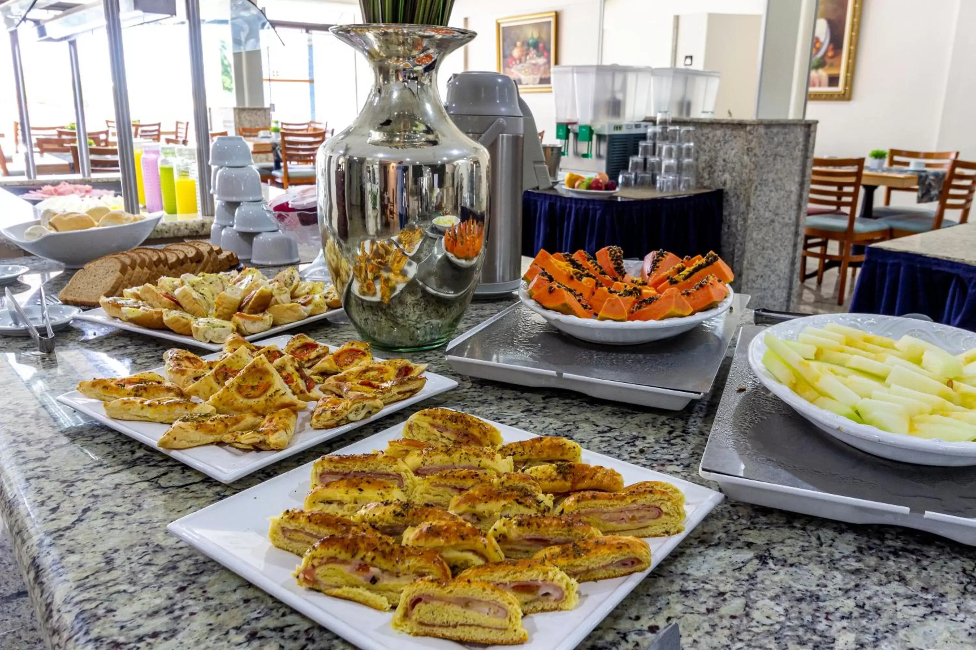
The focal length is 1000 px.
Judging from the image, the silver metal vase is about 0.43 m long.
The ham and cheese roll slice at (367,569) appears at a camera distance of 0.86 m.
For the silver metal vase, the width is 0.23 m.
The z-distance from the camera to the white oval bowl at (626,326) is 1.28 m.
The actual length of the ham and cheese roll slice at (367,569) is close to 0.13 m.
The object referred to as the white rectangular platter at (239,458) is roughly 0.42 m long.
When the white rectangular platter at (239,458) and the white bowl of papaya slices at (626,294) are compared by distance to the camera, the closer is the white rectangular platter.
The ham and cheese roll slice at (367,569) has a width of 0.06 m.
